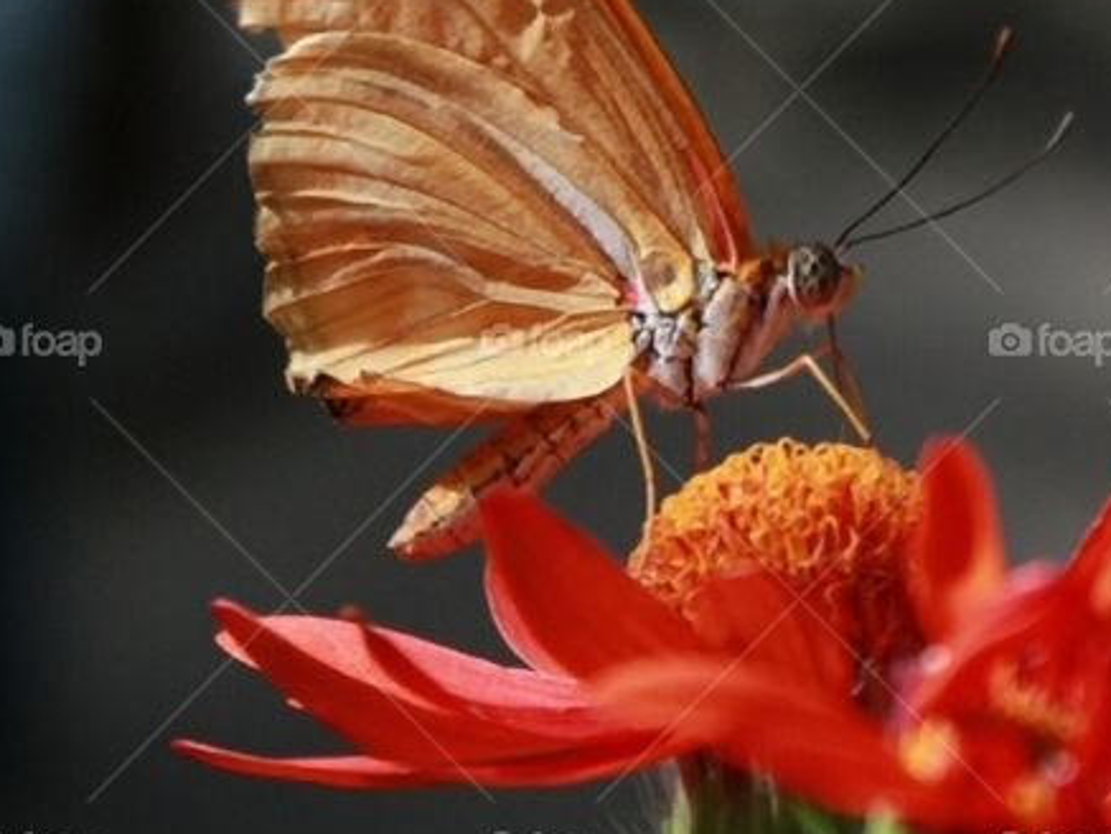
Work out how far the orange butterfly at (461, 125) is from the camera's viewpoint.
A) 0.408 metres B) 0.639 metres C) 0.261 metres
C
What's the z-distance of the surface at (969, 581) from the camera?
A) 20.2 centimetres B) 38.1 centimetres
A
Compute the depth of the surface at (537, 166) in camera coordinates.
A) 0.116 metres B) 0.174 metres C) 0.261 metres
C
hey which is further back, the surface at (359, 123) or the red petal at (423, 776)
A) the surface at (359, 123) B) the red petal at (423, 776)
A
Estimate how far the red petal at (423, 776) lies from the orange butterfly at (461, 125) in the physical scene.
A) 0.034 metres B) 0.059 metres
B
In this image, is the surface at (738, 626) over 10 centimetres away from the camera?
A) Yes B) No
A
